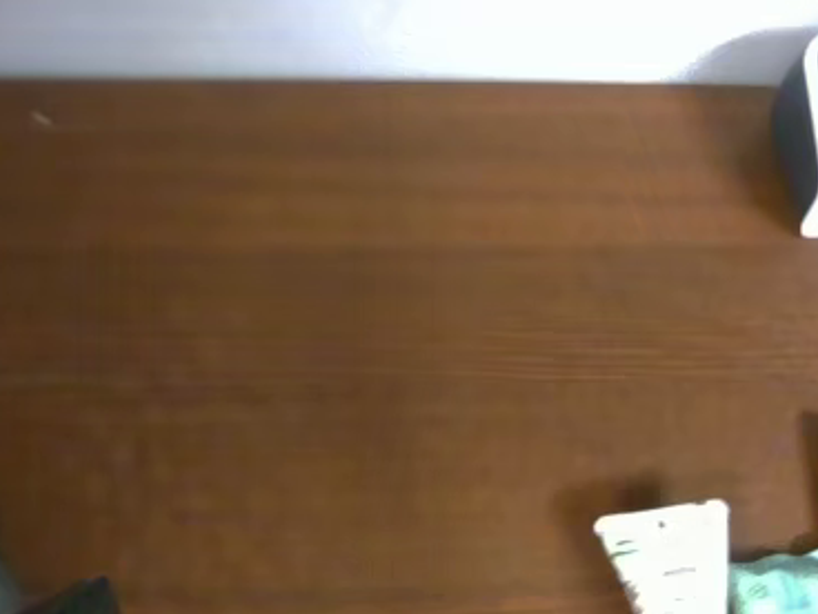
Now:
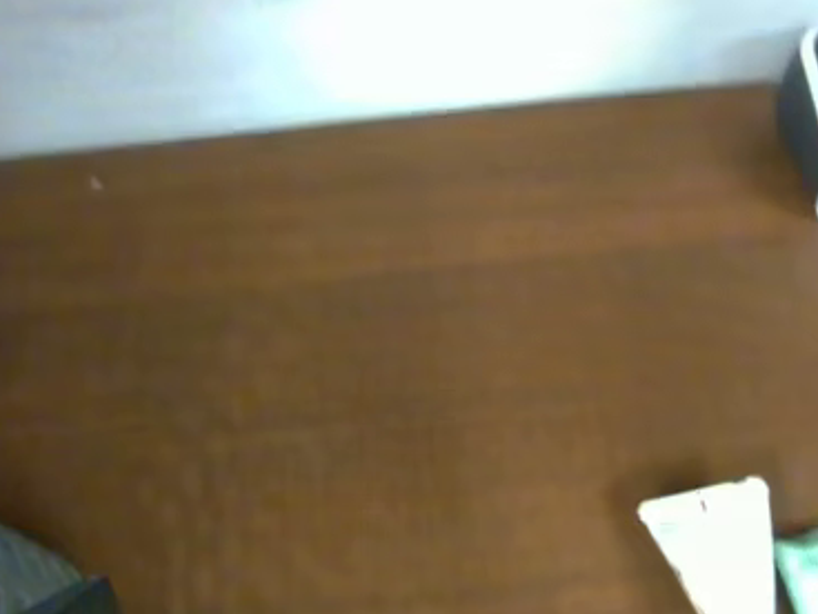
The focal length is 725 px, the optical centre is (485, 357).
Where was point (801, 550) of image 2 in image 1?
[754, 576]
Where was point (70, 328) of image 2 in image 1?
out of view
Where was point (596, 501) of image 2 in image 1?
[550, 509]
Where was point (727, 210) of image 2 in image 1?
[711, 216]
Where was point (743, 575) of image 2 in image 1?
[696, 597]
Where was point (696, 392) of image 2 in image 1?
[662, 404]
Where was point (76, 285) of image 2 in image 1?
[10, 227]
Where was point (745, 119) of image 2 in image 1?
[740, 123]
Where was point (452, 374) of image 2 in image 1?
[411, 362]
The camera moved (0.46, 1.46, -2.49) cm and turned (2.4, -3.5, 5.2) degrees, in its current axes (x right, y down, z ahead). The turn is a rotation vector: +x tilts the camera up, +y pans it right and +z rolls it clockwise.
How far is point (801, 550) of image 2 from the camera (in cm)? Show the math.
Match in image 1: (754, 576)
Lens distortion: small
Without the rotation = (754, 576) rotated by (-2.4, 3.5, -5.2) degrees = (831, 587)
Parallax in y = 587 - 550 = 37 px
Pixels from centre = 587 - 357 = 230 px
Depth = (focal length * move down - pixels from centre * move ahead) / parallax = (725 * 1.46 - 230 * (-2.49)) / 37 = (1058.5 - (-572.7)) / 37 = 1631.2 / 37 = 44.1 cm
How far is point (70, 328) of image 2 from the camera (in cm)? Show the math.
Match in image 1: out of view, so can't triangulate
Depth ~ 54.6 cm
